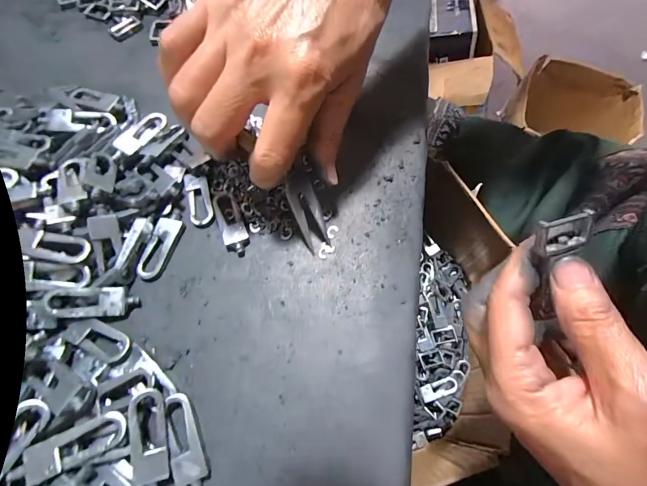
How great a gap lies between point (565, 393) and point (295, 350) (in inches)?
4.77

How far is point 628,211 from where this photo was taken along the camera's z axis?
298 millimetres

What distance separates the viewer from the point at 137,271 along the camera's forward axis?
0.198 meters

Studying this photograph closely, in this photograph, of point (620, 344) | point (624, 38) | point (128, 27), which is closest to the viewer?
point (620, 344)

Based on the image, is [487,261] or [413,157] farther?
[487,261]

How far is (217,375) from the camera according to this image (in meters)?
0.178

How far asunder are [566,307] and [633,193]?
265 millimetres

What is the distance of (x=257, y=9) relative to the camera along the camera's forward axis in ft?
0.502

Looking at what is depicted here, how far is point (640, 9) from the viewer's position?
163.1 cm

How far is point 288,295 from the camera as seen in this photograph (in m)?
0.195

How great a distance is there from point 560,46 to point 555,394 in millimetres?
2122

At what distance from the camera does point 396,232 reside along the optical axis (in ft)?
0.696

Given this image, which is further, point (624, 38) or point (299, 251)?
point (624, 38)

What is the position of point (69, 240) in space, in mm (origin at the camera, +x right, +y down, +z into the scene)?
(-139, -1, 189)

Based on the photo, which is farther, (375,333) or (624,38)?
(624,38)

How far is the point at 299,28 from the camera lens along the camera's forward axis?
0.151 meters

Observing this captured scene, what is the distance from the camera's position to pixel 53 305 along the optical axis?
18.1cm

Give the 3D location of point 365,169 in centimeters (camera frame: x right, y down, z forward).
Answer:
(2.8, -4.9, 23.1)

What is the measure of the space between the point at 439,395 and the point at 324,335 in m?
0.226

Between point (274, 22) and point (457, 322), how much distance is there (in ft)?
1.071

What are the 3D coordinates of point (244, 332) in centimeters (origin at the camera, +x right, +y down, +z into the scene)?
(-4.3, 4.9, 18.7)

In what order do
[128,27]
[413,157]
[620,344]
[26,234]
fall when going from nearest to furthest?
[620,344] → [26,234] → [413,157] → [128,27]

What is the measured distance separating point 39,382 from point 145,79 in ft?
0.693
